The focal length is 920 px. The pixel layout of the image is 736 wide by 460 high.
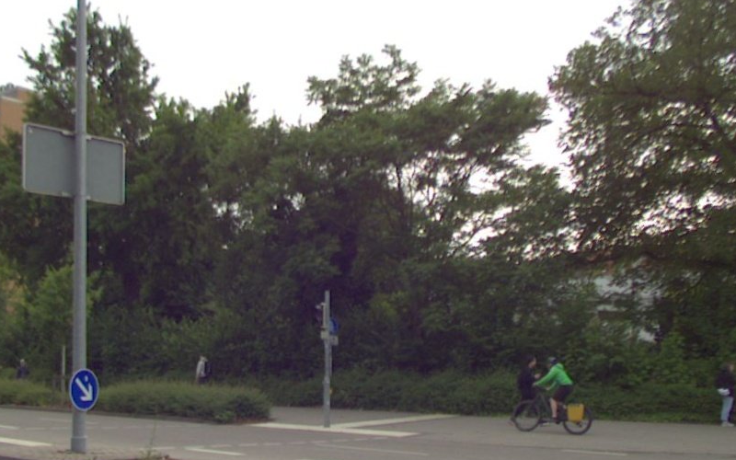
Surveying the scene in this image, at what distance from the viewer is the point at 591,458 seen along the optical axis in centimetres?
1740

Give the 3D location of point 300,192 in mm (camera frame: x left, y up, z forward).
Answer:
(2381, 1247, 32027)

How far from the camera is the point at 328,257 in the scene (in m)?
31.0

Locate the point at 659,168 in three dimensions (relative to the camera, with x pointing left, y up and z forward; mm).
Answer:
(-9282, 1818, 31454)

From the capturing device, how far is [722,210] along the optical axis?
27.9 m

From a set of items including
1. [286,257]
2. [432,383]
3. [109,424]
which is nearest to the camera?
[109,424]

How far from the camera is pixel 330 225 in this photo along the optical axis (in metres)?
34.4

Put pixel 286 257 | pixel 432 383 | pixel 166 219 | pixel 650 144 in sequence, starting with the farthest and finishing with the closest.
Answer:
pixel 166 219, pixel 286 257, pixel 650 144, pixel 432 383

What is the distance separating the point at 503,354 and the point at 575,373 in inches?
272

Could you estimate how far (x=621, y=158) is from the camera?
28814 millimetres

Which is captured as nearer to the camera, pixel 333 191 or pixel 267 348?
pixel 333 191

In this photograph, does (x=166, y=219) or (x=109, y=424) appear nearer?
(x=109, y=424)

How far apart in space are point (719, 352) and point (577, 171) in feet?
22.6

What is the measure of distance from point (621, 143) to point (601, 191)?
3623 millimetres

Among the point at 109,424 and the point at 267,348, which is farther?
the point at 267,348

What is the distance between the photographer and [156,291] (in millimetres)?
54421

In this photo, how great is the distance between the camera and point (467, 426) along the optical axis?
81.9 feet

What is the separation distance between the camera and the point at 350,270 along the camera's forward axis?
3675 centimetres

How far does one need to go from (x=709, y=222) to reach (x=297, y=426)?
16.2m

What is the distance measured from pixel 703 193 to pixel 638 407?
6611mm

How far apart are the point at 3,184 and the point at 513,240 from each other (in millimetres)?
24899

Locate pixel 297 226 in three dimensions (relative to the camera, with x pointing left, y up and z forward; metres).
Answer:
(2.65, 0.12, 34.31)

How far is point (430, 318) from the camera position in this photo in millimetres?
35250
